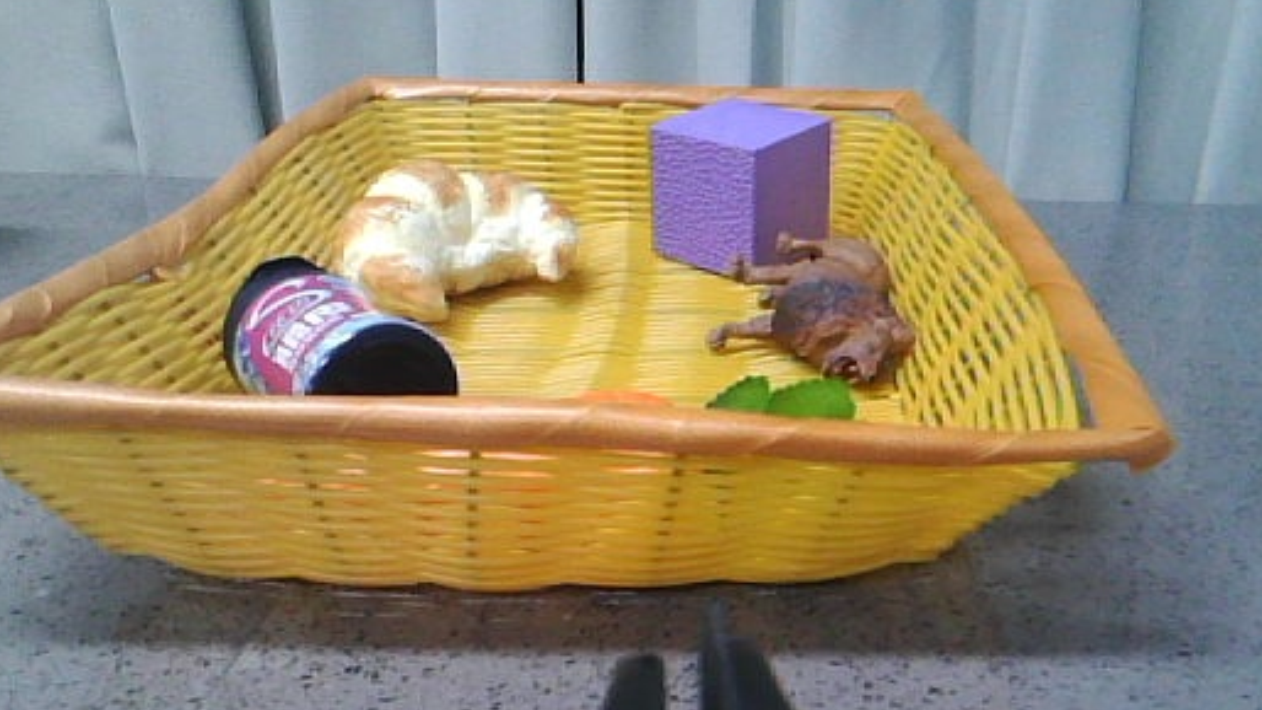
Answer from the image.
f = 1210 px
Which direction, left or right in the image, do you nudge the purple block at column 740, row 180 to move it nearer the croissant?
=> left
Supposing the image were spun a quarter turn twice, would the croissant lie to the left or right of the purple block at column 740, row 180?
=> right
